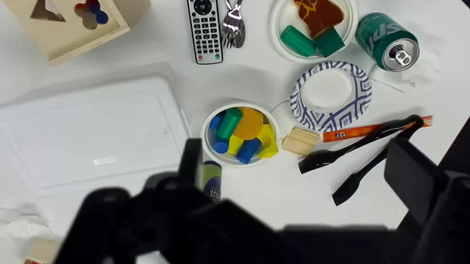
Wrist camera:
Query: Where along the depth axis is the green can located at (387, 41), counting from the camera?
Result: The camera is 51.0 cm from the green can located at (387, 41).
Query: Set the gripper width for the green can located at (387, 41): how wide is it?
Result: About 6.5 cm.
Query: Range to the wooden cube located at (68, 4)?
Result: About 45.0 cm from the camera.
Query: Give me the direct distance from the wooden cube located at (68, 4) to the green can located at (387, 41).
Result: Around 45.5 cm.
